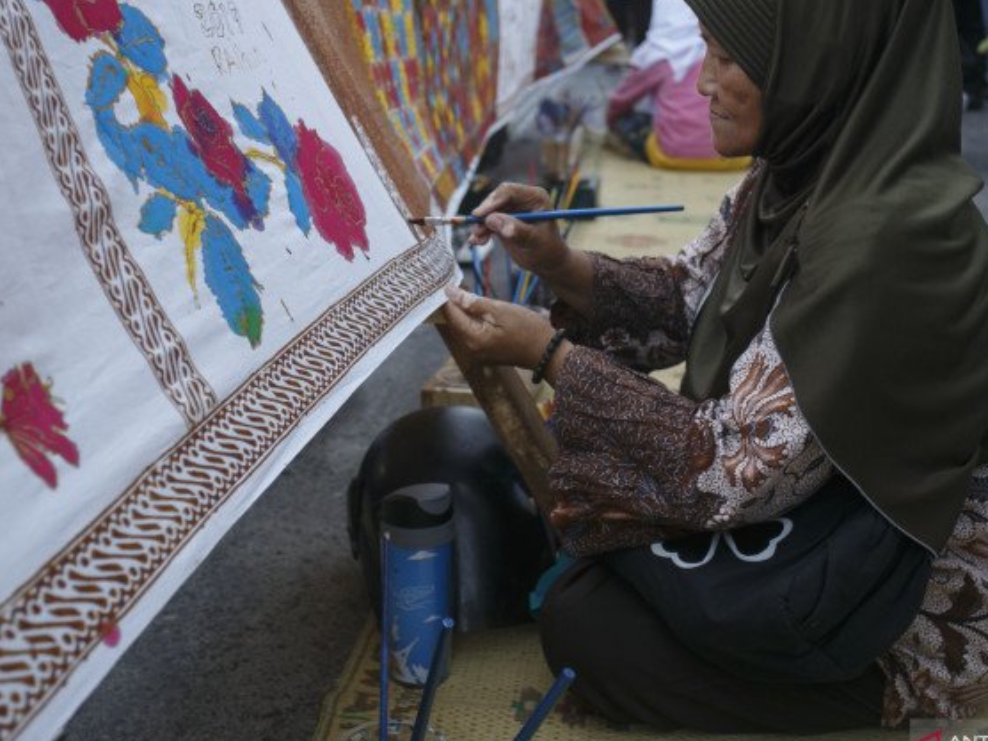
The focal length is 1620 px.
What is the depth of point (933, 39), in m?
1.42
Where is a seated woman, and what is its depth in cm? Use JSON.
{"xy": [795, 363], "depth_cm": 138.1}
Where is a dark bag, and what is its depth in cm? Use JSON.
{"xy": [788, 589], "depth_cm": 142.3}
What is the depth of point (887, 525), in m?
1.42
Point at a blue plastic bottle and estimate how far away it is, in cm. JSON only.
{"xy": [416, 574], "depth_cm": 162.1}
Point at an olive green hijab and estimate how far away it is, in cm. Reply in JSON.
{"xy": [860, 208], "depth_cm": 137.7}
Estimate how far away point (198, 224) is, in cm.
127.8
